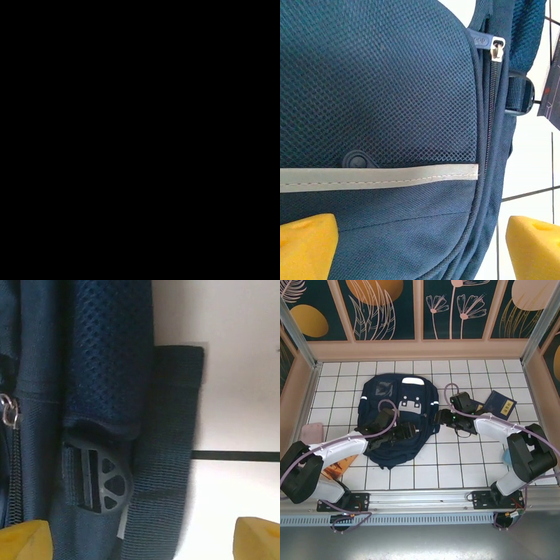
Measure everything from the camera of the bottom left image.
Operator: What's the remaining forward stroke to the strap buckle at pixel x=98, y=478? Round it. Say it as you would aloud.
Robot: three centimetres
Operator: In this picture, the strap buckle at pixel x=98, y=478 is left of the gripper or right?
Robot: left
